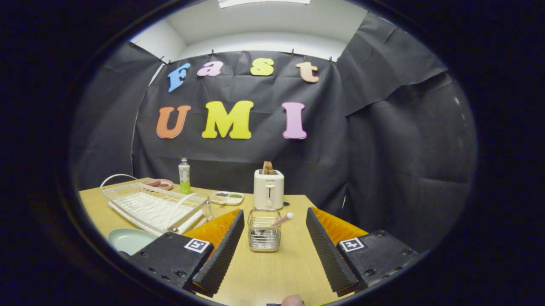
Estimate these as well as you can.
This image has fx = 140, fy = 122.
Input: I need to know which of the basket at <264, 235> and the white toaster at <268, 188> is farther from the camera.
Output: I'd go with the white toaster.
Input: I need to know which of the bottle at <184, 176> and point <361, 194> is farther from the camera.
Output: I'd go with point <361, 194>.
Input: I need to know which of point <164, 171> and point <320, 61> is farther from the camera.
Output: I'd go with point <320, 61>.
